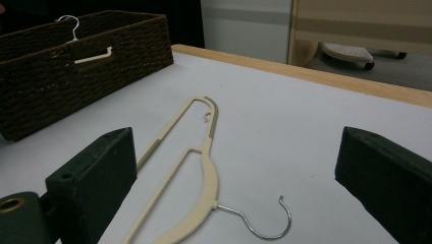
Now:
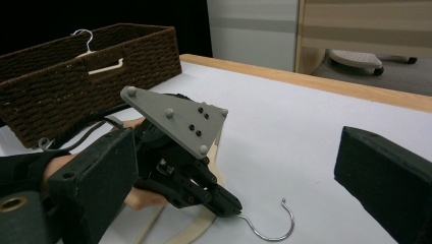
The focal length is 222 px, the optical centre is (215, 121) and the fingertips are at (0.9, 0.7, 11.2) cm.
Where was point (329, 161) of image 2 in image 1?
[326, 154]
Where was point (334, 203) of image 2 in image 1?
[331, 199]
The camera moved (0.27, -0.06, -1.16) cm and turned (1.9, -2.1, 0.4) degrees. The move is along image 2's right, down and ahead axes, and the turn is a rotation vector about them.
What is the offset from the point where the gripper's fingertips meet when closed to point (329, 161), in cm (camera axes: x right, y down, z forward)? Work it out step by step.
In image 1: (326, 154)
Lens distortion: small
With the camera's turn undone = (326, 154) rotated by (-1.9, 2.1, -0.4) degrees = (337, 161)
Parallax in x = 337 - 329 = 8 px, too small to triangulate
Depth by eye ≈ 29.2 cm
Right of the camera = (x - centre x) * depth / focal length = (329 - 215) * 29.2 / 222 = 15.0 cm
Down from the camera = (y - centre y) * depth / focal length = (161 - 121) * 29.2 / 222 = 5.3 cm
Offset = (right, down, depth) - fingertips = (15.0, 5.3, 29.2) - (0.9, 0.7, 11.2) = (14.1, 4.6, 18.0) cm
Is that point where the fingertips would close? no
